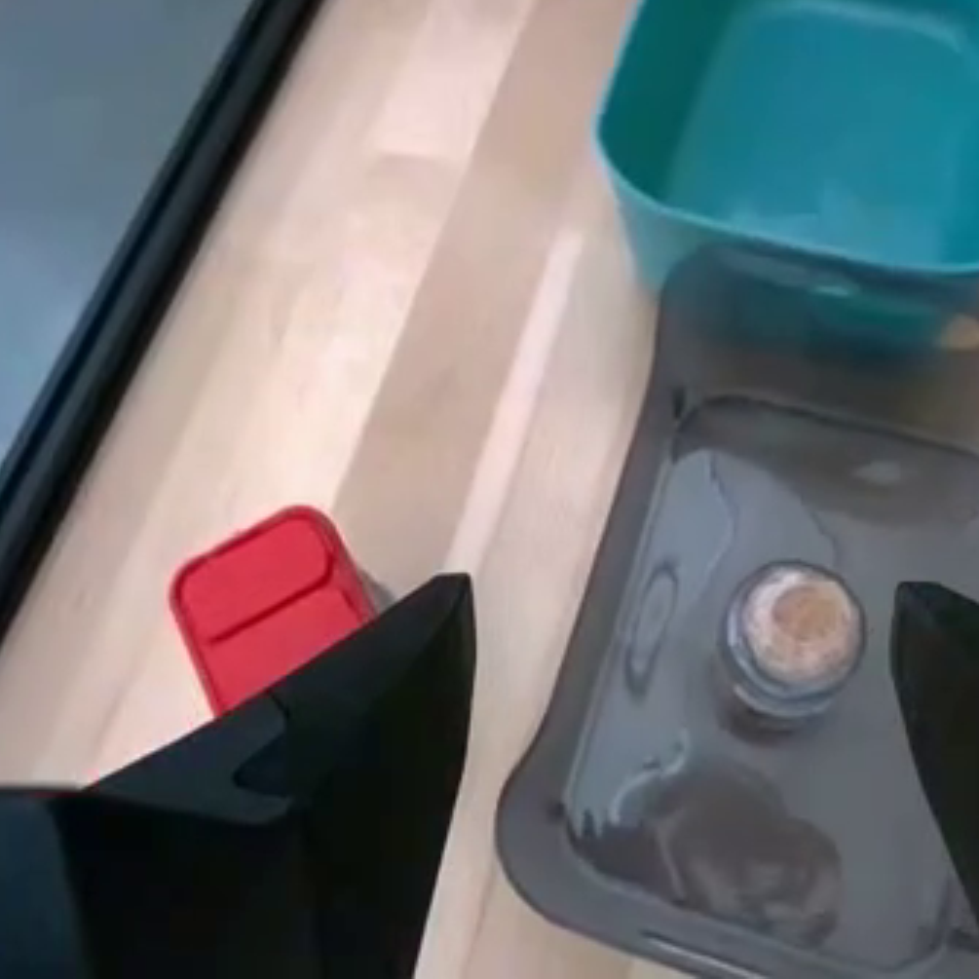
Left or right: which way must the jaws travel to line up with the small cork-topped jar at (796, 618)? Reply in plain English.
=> Measured against the claw, the small cork-topped jar at (796, 618) lies right.
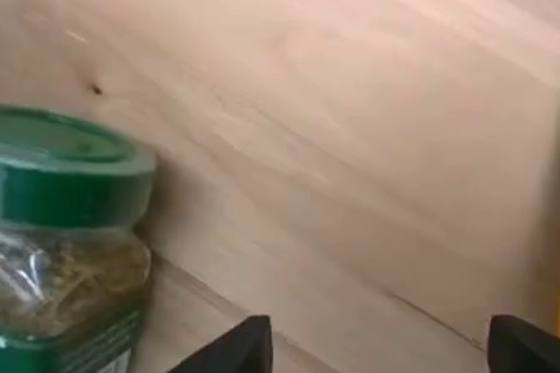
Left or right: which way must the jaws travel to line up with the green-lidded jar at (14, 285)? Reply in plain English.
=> Measured against the claw, the green-lidded jar at (14, 285) lies left.
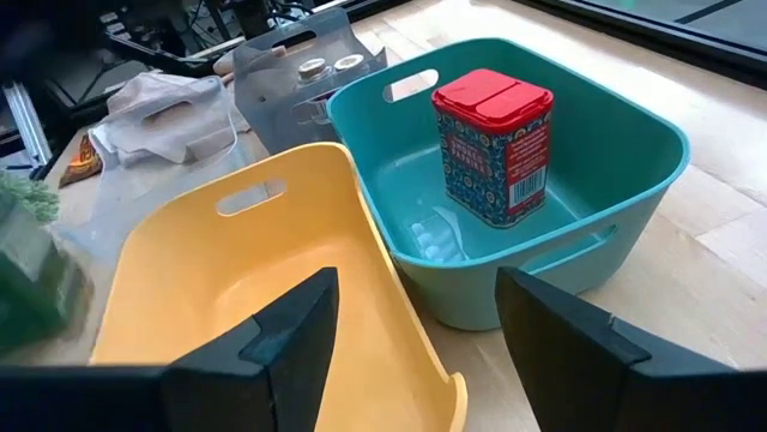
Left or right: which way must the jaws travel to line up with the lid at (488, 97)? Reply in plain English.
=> Measured against the claw, the lid at (488, 97) lies right.
